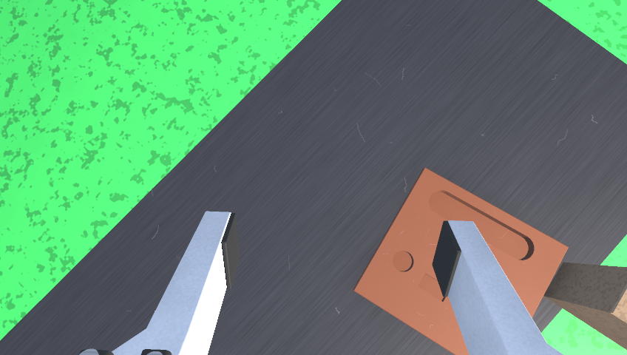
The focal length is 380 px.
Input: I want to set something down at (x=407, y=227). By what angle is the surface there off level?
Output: ~0°
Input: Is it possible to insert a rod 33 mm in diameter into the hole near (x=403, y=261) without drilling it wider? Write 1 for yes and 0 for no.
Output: 0
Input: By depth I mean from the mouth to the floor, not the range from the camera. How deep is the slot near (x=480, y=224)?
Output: ~9 mm
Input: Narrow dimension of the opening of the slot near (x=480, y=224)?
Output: ~19 mm
